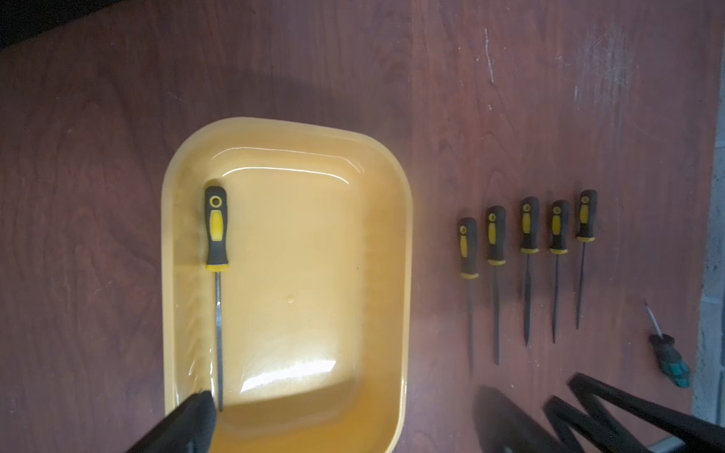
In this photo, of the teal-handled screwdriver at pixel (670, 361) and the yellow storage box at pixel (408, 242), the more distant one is the teal-handled screwdriver.
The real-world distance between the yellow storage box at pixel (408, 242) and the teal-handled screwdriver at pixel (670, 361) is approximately 545 mm.
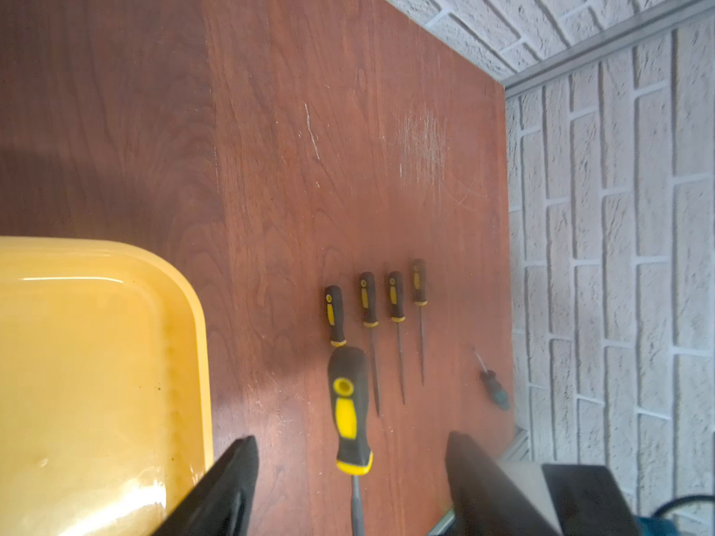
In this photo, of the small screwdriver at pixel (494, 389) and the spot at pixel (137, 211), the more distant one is the small screwdriver at pixel (494, 389).
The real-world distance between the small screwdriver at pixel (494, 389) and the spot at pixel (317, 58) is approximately 588 mm.
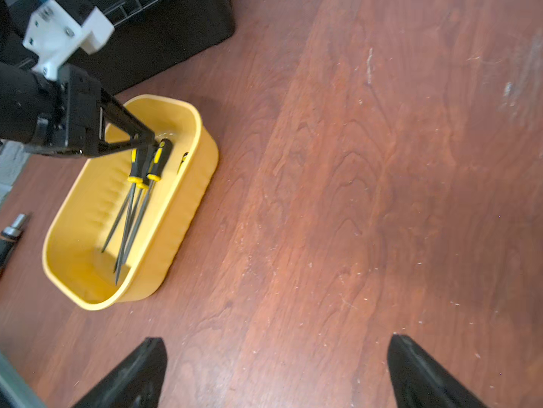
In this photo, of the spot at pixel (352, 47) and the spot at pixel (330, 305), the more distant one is the spot at pixel (352, 47).
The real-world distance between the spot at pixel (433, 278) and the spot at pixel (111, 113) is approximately 359 mm.
